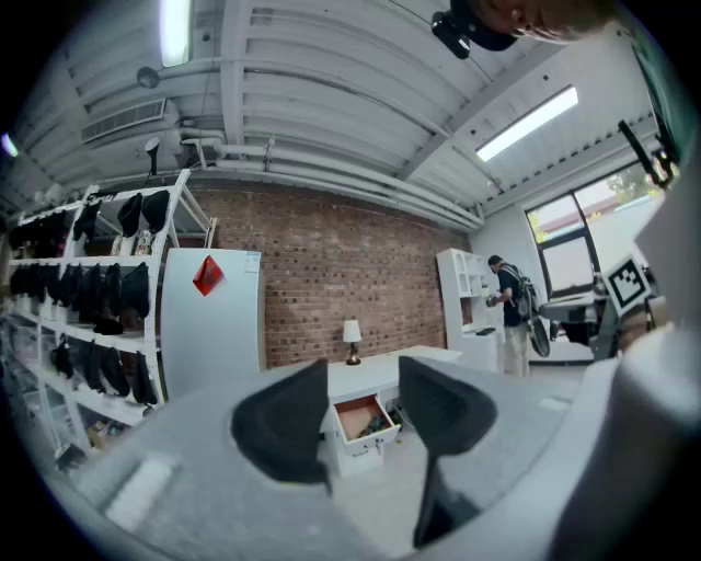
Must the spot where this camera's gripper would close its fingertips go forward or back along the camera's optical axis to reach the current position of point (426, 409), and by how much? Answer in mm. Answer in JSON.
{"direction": "back", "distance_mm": 46}

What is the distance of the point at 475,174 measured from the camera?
188.2 centimetres

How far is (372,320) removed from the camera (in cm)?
163.7

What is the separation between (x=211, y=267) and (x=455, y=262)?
2.34 m

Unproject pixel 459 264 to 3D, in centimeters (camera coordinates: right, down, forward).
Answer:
(134.5, -14.8, 205.4)

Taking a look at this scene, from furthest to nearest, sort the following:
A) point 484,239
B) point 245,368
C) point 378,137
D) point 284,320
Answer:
point 484,239 → point 378,137 → point 284,320 → point 245,368

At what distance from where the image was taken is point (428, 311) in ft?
6.57

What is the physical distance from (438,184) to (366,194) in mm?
1226

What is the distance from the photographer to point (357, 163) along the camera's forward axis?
5.840 feet

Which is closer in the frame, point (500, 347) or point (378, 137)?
point (378, 137)

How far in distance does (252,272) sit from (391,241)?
5.212 ft

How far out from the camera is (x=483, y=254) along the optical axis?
264.6 centimetres

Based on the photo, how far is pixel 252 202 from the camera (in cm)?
135.4

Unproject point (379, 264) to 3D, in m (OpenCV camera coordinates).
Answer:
(0.215, -0.122, 1.819)

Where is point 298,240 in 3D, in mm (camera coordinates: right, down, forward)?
(-577, -330, 1483)

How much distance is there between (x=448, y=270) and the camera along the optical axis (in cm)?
202.4

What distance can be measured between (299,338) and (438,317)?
68.46 inches

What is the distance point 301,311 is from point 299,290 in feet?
0.60

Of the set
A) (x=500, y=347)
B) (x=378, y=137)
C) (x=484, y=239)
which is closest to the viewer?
(x=378, y=137)

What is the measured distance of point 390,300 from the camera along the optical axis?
1.78m

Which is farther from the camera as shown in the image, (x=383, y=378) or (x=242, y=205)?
(x=242, y=205)

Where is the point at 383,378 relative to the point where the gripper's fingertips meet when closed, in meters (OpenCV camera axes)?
(0.152, 0.643, 0.898)

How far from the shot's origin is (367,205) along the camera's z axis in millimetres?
1941

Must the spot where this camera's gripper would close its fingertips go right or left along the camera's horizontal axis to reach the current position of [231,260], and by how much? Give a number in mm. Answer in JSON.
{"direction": "left", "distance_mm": 641}

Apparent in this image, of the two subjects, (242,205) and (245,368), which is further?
(242,205)

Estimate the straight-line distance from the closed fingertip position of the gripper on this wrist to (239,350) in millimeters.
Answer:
832

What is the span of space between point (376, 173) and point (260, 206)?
1.18 m
